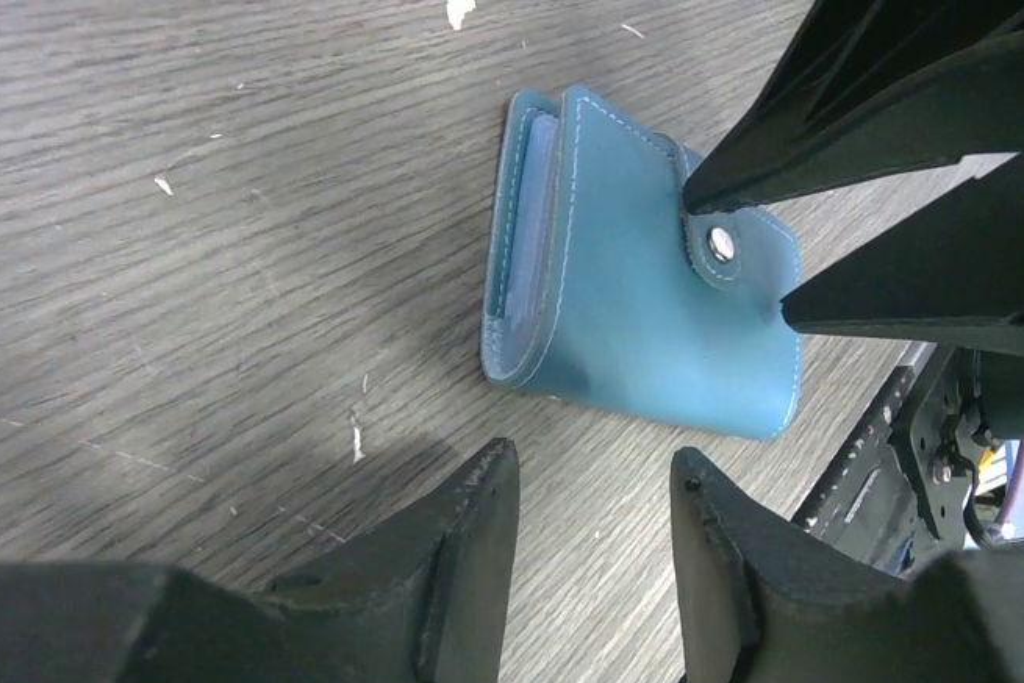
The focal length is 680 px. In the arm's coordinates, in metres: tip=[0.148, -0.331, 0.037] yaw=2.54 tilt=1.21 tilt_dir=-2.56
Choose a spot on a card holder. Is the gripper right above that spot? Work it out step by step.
Card holder: pixel (638, 328)
Where the gripper would land: (525, 463)
Offset right in the picture ≈ 0.013 m
Offset up in the picture ≈ 0.032 m
Picture right, in the arm's axes = (cos(yaw), sin(yaw)) = (cos(2.54), sin(2.54)) = (-0.824, 0.566)
Picture up, in the arm's axes = (-sin(yaw), cos(yaw)) = (-0.566, -0.824)
Move = offset right * picture right + offset up * picture up = 0.013 * (-0.824, 0.566) + 0.032 * (-0.566, -0.824) = (-0.029, -0.019) m
New position = tip + move = (0.148, -0.331) + (-0.029, -0.019) = (0.119, -0.350) m
Length of the move = sqrt((-0.029)^2 + (-0.019)^2) = 0.035 m
Lined up (within 0.02 m)? 0.035 >= 0.02, so no
